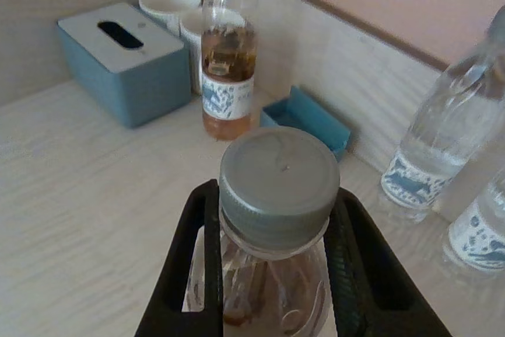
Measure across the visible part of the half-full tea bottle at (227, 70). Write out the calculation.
Real span ≈ 6.3 cm
Opposite edges: (200, 71), (254, 70)
Span in pixels = √((254 - 200)² + (71 - 70)²) = 54 px
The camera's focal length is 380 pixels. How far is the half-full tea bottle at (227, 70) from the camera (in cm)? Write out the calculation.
Depth = focal length × real span / span in pixels = 380 × 6.3 / 54 = 44.3 cm
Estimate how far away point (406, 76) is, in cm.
38.6
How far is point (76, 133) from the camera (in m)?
0.50
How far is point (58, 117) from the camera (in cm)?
51.8
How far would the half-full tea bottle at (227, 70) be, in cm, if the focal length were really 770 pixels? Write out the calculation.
Depth = focal length × real span / span in pixels = 770 × 6.3 / 54 = 89.8 cm
